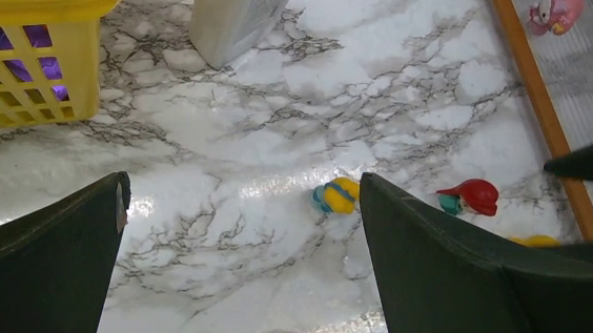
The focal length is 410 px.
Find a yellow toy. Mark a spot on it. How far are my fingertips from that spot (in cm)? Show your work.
Where the fingertips would meet: pixel (242, 183), depth ≈ 14.9 cm
Yellow toy: pixel (335, 196), depth ≈ 33.9 cm
Forward = object depth − fingertip depth = 33.9 − 14.9 = 19.0 cm
Right of the fingertips ≈ 6.8 cm
Down from the fingertips ≈ 3.5 cm
Distance = √(forward² + right² + down²) = √(19.0² + 6.8² + 3.5²) = 20.5 cm
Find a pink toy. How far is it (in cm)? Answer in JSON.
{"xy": [559, 7], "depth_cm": 44.8}
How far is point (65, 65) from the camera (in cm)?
21.5
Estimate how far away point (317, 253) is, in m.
0.369
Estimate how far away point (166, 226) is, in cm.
34.3
